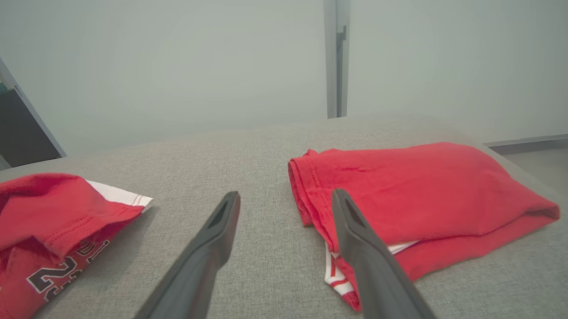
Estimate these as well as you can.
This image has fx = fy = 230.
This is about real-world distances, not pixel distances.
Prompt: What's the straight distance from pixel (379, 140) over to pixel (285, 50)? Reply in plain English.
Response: distance from pixel (379, 140) to pixel (285, 50) is roughly 18.0 inches

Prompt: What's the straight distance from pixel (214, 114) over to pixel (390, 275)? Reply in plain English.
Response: distance from pixel (214, 114) to pixel (390, 275) is roughly 30.4 inches

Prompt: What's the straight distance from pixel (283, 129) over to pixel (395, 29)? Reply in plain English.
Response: distance from pixel (283, 129) to pixel (395, 29) is roughly 19.5 inches

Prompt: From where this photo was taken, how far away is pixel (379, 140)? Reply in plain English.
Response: Pixel (379, 140) sits 13.9 inches from the camera.

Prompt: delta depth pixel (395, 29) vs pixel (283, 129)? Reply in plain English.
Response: Along the optical axis, pixel (395, 29) lies beyond pixel (283, 129) by 9.1 inches.

